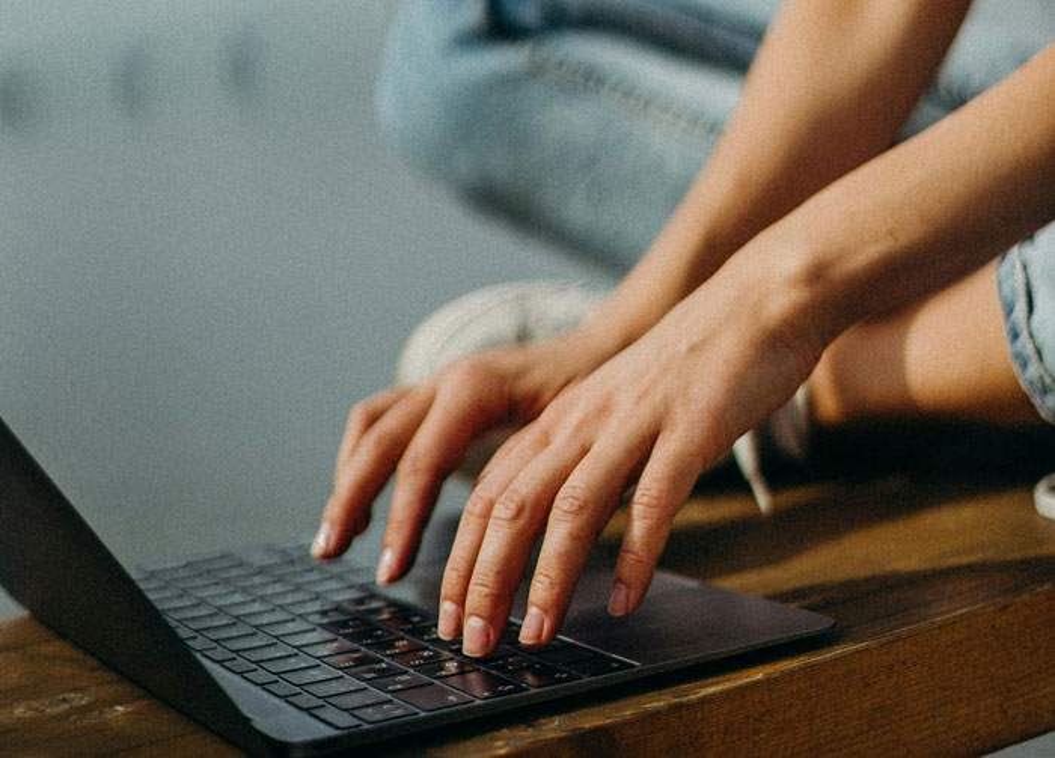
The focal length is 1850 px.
- What does the white sneaker at (555, 318) measure across?
- 113 mm
- please estimate depth for the keyboard key at (484, 684)
- 561 mm
